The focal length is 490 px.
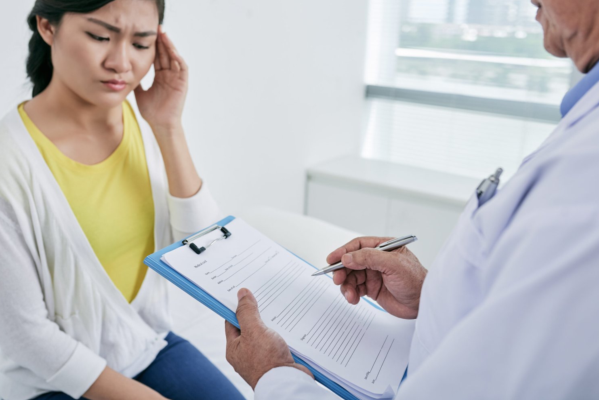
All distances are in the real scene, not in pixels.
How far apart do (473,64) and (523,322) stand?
2.48 m

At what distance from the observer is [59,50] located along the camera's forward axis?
984 millimetres

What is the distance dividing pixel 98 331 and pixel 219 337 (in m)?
0.48

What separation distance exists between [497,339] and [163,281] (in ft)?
3.07

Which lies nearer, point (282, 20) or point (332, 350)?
point (332, 350)

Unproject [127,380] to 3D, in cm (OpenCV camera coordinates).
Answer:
(-36, 38, 103)

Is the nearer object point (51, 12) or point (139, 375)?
point (51, 12)

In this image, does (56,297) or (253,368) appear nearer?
(253,368)

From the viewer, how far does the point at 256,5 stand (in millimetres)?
2026

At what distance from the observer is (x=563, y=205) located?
0.43 metres

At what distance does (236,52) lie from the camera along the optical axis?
1994 mm

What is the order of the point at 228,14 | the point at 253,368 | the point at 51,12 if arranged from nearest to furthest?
the point at 253,368, the point at 51,12, the point at 228,14

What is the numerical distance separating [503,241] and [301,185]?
2.23 m

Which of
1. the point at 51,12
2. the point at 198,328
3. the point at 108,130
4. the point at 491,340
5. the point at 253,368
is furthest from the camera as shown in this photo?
the point at 198,328

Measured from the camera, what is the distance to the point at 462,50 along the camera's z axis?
2649mm

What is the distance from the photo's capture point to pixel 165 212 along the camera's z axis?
1.22m

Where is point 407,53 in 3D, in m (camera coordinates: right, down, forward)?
(0.62, -0.83, 2.82)

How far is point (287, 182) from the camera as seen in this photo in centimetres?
254

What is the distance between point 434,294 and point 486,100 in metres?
2.33

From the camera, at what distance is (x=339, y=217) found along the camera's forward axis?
2.67 m

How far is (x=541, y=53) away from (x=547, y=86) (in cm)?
17

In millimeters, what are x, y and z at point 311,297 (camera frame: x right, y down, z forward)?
(20, 168, 850)

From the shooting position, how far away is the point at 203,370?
119 centimetres
